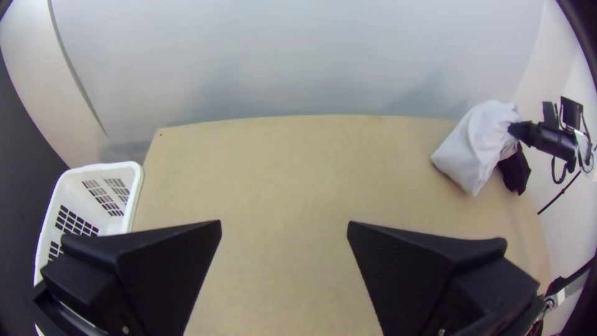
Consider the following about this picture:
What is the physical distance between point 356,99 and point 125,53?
72.8cm

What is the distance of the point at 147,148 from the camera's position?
73.3 cm

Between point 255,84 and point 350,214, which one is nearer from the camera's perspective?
point 350,214

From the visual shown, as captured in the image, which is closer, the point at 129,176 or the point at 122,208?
the point at 129,176

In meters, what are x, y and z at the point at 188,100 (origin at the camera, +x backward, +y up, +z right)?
(-0.592, 0.221, -0.293)

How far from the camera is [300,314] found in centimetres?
27.3

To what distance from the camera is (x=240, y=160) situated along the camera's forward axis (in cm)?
44.5

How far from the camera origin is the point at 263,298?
288 mm

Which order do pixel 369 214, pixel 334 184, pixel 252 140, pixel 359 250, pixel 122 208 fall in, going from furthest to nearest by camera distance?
pixel 122 208, pixel 252 140, pixel 334 184, pixel 369 214, pixel 359 250

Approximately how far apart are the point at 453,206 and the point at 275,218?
0.399 meters

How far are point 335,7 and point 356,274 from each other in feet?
1.890

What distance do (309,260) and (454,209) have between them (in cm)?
34.9

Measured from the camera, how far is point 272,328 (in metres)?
0.260

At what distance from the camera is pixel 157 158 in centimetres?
45.2

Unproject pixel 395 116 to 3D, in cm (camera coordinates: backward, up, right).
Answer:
(-53.6, 15.7, 31.7)

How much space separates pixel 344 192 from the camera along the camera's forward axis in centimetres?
39.8

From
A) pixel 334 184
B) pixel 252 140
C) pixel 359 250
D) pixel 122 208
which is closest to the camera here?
pixel 359 250

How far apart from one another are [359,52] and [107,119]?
0.896 m

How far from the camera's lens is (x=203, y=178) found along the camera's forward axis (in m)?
0.418

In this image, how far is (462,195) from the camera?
0.384 metres

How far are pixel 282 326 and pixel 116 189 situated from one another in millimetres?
555

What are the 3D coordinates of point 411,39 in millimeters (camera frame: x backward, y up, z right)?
(-451, 385, 373)

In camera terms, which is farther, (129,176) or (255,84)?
(255,84)
